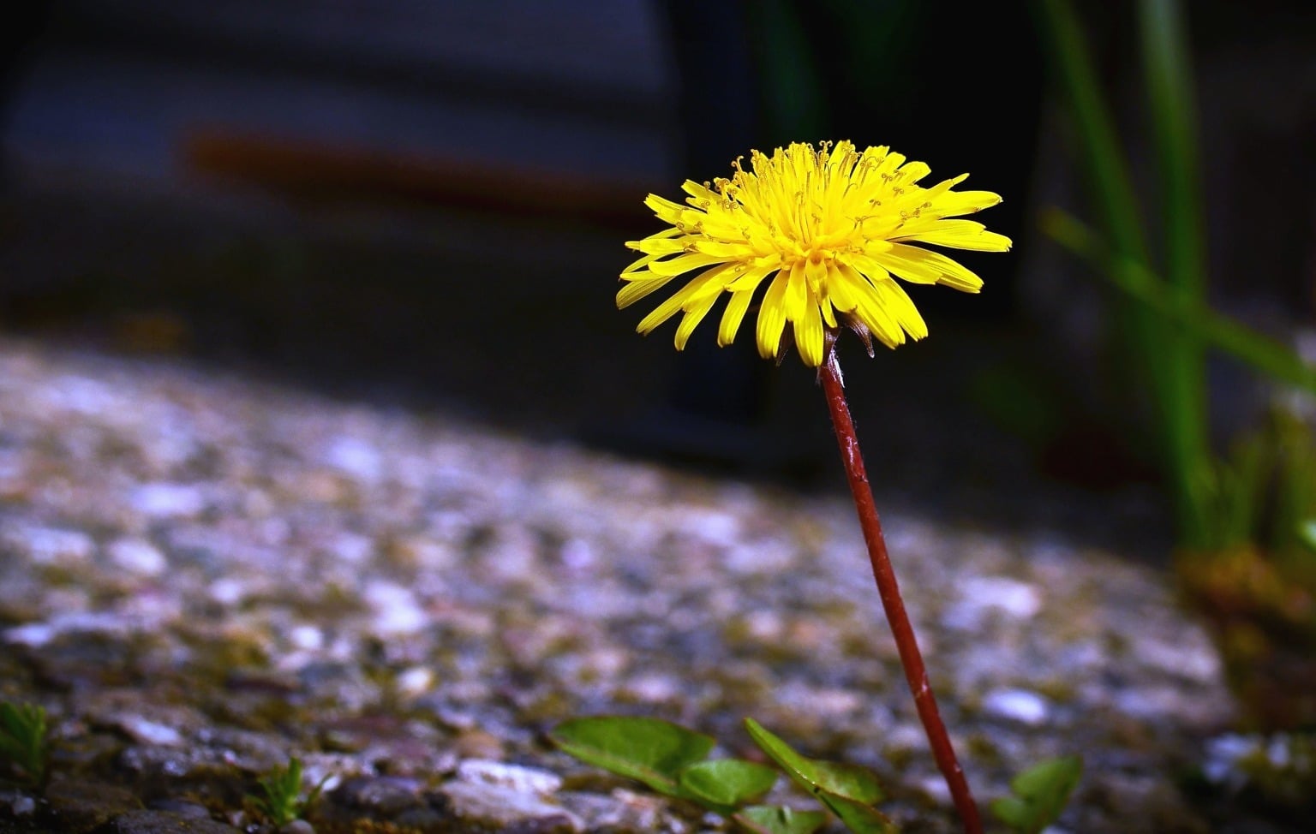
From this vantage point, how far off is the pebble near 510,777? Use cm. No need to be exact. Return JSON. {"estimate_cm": 21}
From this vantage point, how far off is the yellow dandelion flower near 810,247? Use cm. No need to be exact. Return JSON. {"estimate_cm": 16}
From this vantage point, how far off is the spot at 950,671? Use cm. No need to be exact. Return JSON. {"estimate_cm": 27}
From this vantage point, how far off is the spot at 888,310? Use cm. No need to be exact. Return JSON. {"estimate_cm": 16}
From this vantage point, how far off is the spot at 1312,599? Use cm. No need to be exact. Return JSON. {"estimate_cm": 31}
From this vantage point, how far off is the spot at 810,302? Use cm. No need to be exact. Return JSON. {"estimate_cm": 16}
